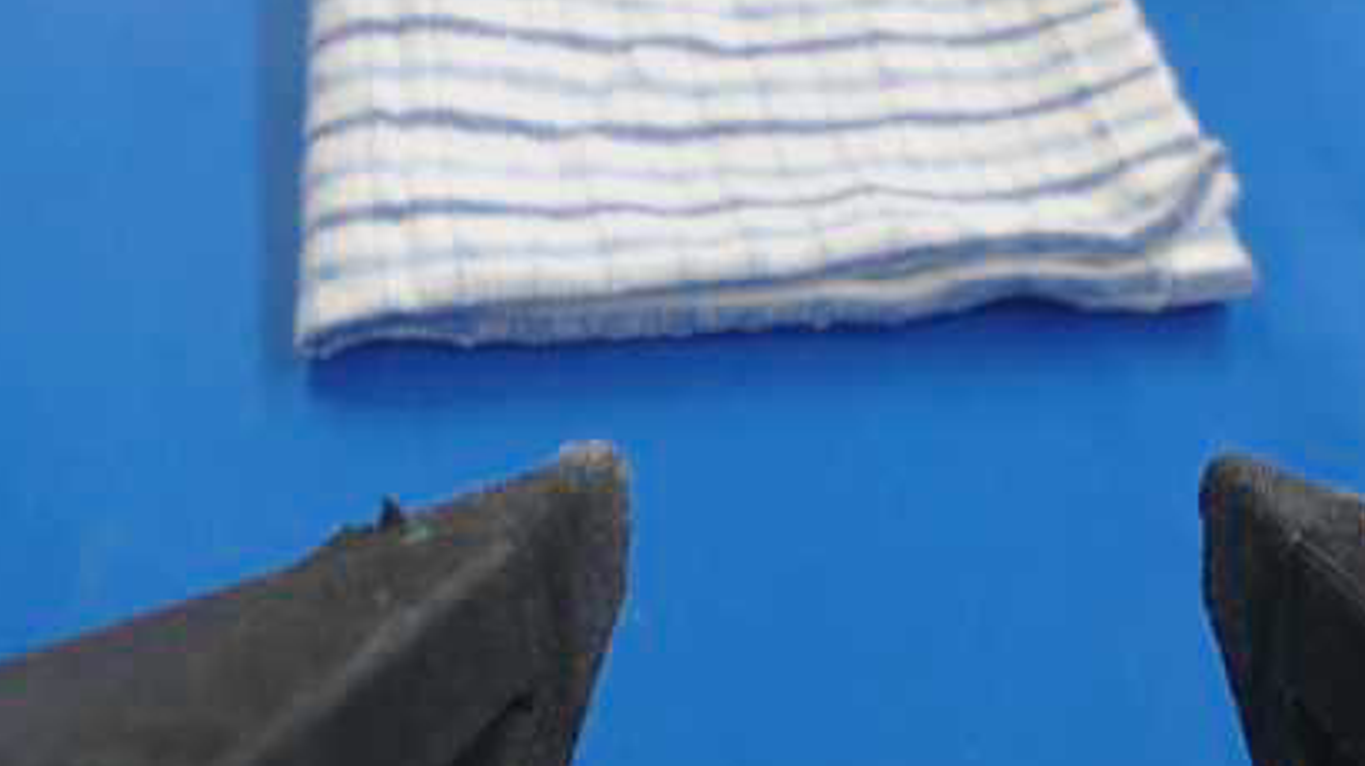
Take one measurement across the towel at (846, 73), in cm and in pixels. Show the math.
Real span ≈ 18.5 cm
Opposite edges: (308, 103), (1159, 56)
Apparent span = √((1159 - 308)² + (103 - 56)²) = 852 px
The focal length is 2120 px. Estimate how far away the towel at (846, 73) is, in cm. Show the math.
Distance = focal length · real span / apparent span = 2120 · 18.5 / 852 = 46.0 cm
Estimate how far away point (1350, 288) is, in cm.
45.4
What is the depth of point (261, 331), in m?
0.41
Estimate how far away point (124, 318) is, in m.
0.41
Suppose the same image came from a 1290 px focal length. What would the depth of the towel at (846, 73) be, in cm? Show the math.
Distance = focal length · real span / apparent span = 1290 · 18.5 / 852 = 28.0 cm
